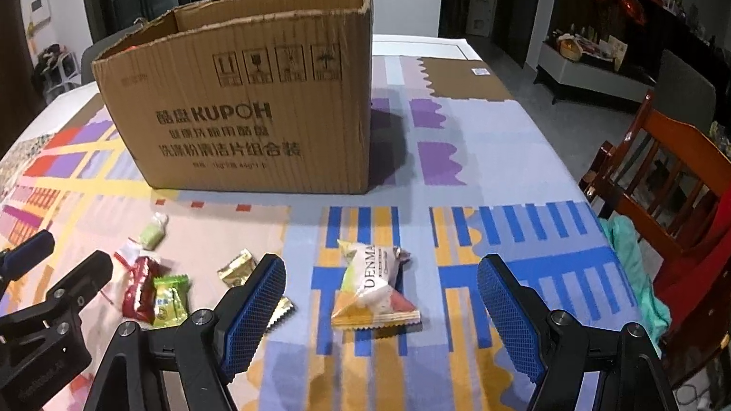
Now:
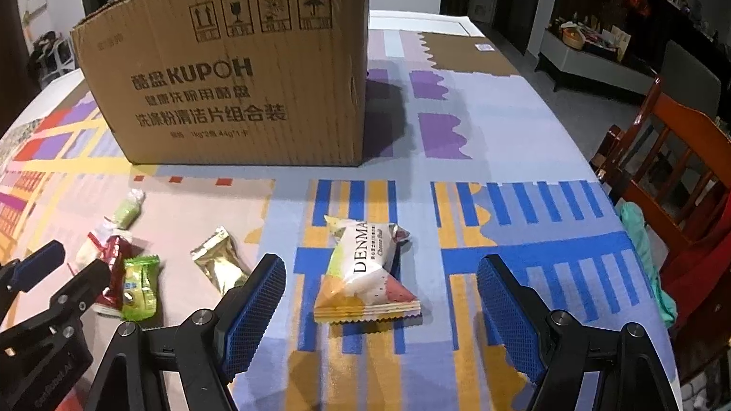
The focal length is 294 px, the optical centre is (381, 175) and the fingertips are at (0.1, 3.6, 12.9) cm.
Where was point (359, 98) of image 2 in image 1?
[365, 136]
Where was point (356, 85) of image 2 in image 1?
[362, 127]
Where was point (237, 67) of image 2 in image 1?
[257, 109]
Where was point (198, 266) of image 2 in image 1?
[226, 284]
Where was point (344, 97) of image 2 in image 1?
[352, 138]
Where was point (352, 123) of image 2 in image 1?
[359, 159]
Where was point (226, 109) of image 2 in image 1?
[247, 145]
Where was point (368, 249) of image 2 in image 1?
[376, 268]
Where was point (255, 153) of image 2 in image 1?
[272, 182]
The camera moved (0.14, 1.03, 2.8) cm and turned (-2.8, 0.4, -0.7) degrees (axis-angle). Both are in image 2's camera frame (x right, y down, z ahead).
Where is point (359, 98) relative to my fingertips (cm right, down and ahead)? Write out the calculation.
In image 1: (365, 136)
Lens distortion: too large to triangulate
Depth ~ 17.3 cm
Right of the camera ~ -1.3 cm
Down from the camera ~ -4.7 cm
From the fingertips = (right, down, depth) - fingertips = (-1.3, -4.7, 17.3) - (0.1, 3.6, 12.9) = (-1.4, -8.3, 4.4) cm
Would the fingertips close on that exact spot? no
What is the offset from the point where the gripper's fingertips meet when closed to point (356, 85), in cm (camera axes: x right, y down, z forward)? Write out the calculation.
In image 1: (362, 127)
Lens distortion: too large to triangulate
Depth ~ 16.5 cm
Right of the camera ~ -1.5 cm
Down from the camera ~ -5.3 cm
From the fingertips = (right, down, depth) - fingertips = (-1.5, -5.3, 16.5) - (0.1, 3.6, 12.9) = (-1.6, -8.9, 3.6) cm
Would the fingertips close on that exact spot? no
